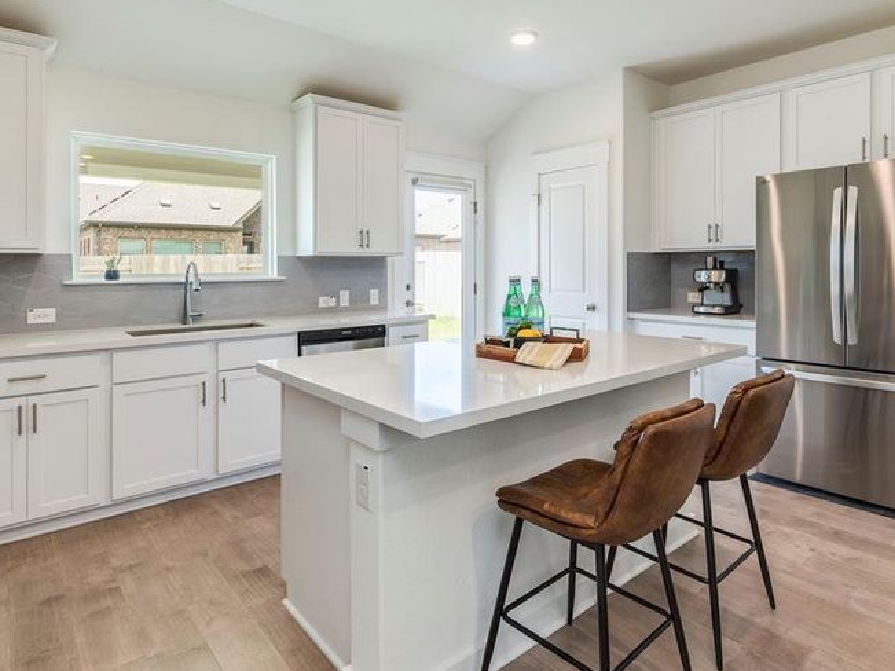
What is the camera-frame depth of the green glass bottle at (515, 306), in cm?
242.4
